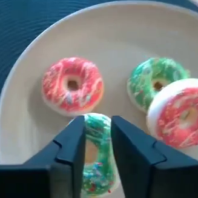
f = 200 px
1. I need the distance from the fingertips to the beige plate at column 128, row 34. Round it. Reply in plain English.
roughly 4 inches
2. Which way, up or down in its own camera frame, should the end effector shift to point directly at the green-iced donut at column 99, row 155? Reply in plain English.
Down from the camera's view.
